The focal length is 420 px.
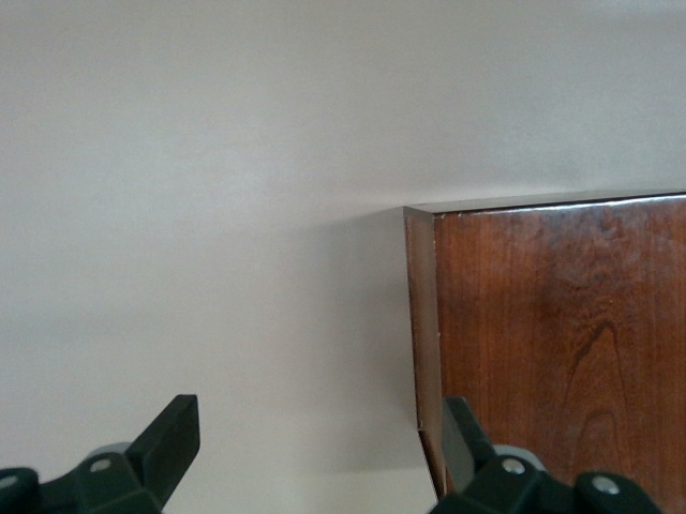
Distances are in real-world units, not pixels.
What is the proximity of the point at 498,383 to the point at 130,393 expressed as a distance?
0.541 m

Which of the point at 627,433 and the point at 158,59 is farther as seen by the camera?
the point at 158,59

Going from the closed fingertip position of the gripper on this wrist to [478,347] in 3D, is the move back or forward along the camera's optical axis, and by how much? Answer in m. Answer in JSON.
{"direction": "forward", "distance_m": 0.228}

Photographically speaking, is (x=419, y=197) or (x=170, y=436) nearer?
(x=170, y=436)

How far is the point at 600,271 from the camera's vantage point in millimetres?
379

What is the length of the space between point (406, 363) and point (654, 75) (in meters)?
0.517

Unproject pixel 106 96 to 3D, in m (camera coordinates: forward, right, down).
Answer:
(0.563, -0.328, -0.226)

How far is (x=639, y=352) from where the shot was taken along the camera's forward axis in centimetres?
39.1

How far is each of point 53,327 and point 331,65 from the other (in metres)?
0.558

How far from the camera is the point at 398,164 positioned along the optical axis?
572 mm

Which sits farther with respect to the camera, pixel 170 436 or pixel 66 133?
pixel 66 133

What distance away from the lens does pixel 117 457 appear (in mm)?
108

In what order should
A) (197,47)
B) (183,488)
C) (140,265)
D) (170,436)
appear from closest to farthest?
(170,436) → (197,47) → (140,265) → (183,488)

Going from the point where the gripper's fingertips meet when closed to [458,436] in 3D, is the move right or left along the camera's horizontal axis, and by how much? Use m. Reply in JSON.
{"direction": "right", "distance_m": 0.044}

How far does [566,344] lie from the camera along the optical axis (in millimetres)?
390

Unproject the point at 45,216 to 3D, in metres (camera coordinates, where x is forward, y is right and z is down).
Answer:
(0.591, -0.432, -0.064)

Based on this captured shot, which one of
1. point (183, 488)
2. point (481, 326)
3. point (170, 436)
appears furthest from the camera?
point (183, 488)

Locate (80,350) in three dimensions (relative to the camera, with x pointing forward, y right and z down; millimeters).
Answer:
(624, -402, 135)

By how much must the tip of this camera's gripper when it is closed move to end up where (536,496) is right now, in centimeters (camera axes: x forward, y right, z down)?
(-6.7, 5.5, -0.7)

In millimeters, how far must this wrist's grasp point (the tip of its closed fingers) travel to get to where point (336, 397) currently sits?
488

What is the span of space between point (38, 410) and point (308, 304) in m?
0.457

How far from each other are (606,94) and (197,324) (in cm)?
65.5

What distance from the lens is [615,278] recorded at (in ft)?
1.245

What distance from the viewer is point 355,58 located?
550 mm

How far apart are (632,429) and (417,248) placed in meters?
0.281

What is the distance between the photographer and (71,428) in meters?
0.644

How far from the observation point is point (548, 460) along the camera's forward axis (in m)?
0.411
